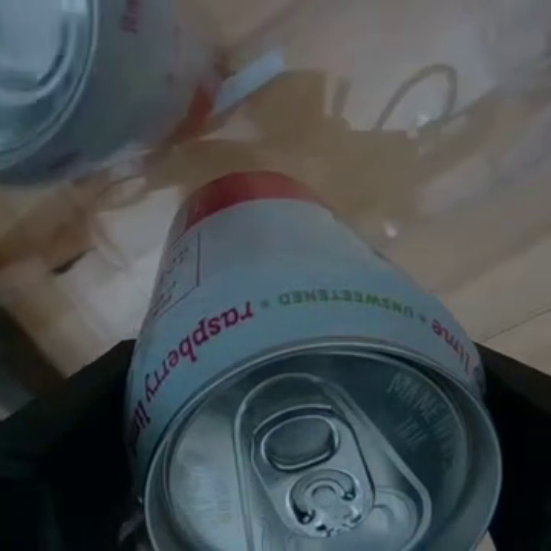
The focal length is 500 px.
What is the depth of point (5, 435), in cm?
6.6
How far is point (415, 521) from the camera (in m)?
0.082
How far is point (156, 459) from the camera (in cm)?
7.4
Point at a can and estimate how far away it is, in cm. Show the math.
Pixel: (312, 443)
Endpoints: (131, 361), (479, 359)
Span in pixels = sqrt((479 - 131)**2 + (361 - 359)**2) = 348 px
Physical span ~ 5.8 cm
Distance = focal length * physical span / span in pixels = 500 * 5.8 / 348 = 8.3 cm
